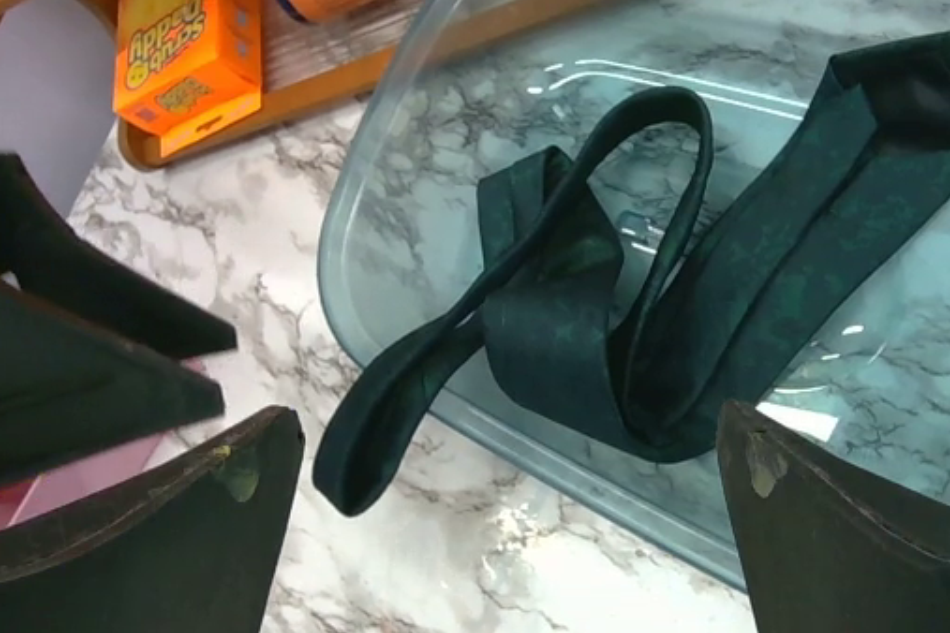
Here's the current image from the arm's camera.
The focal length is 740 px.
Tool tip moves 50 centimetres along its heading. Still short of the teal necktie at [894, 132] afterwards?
Nope.
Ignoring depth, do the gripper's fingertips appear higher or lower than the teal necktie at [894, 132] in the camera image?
In the camera image, the gripper's fingertips appear lower than the teal necktie at [894, 132].
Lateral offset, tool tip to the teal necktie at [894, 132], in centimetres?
Close to 17.4 centimetres to the right.
